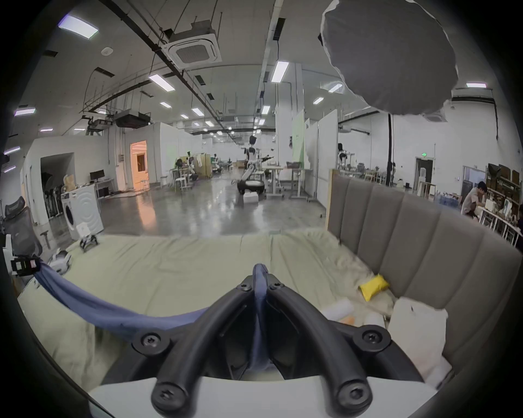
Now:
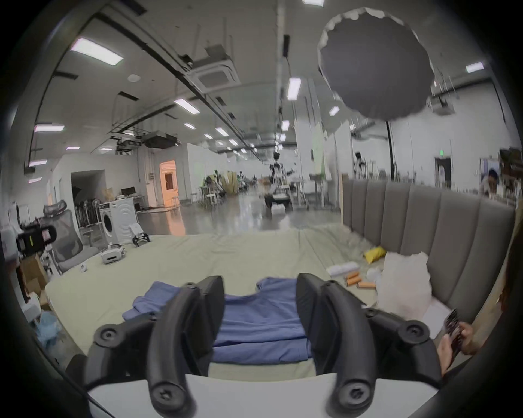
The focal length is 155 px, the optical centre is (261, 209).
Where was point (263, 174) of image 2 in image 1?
[238, 158]
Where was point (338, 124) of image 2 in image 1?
[320, 114]
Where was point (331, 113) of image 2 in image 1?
[315, 102]
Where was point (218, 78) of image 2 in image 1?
[198, 53]
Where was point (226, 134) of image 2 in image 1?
[203, 114]
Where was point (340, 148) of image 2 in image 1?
[322, 138]
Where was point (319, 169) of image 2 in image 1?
[297, 157]
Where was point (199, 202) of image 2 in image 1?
[169, 186]
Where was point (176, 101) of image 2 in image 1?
[152, 77]
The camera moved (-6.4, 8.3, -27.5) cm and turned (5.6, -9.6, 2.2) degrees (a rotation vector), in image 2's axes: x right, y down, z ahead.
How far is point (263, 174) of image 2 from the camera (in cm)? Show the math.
Same point in image 1: (238, 158)
Lens distortion: small
Without the rotation = (238, 158) rotated by (-5.6, 9.6, -2.2) degrees = (263, 175)
Shift in y = 175 - 174 = 1 px, too small to triangulate
Depth by eye ≈ 745.0 cm
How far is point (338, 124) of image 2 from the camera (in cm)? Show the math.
Same point in image 1: (320, 114)
Lens distortion: too large to triangulate
Depth by eye ≈ 678.7 cm
